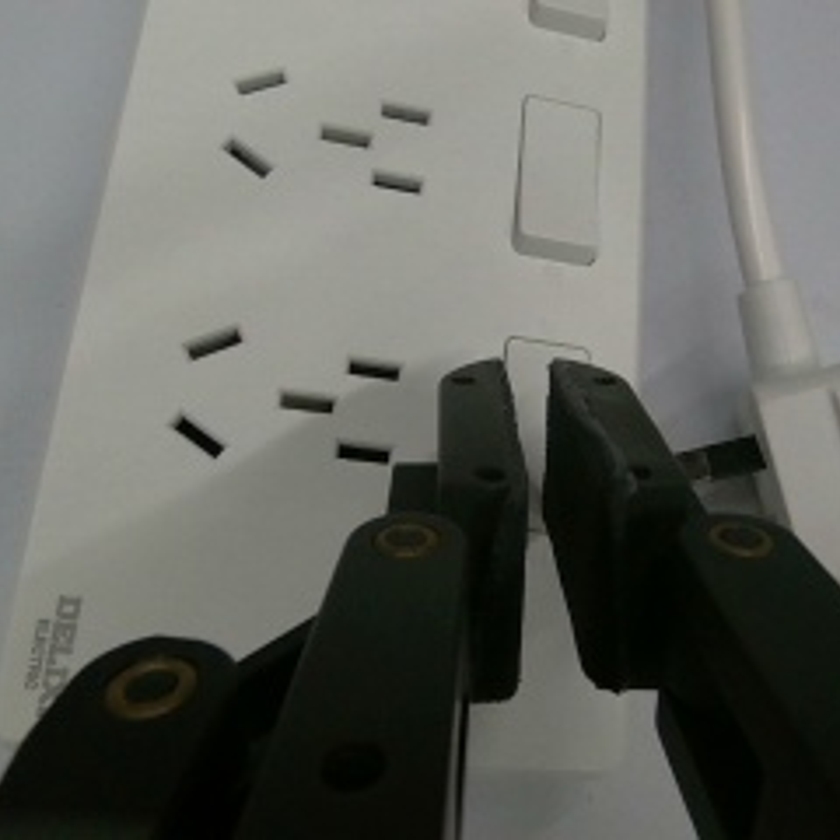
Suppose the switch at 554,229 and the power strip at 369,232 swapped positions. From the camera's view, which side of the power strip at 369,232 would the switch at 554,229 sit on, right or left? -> left
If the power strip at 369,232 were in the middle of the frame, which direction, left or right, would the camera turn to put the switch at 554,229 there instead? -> right
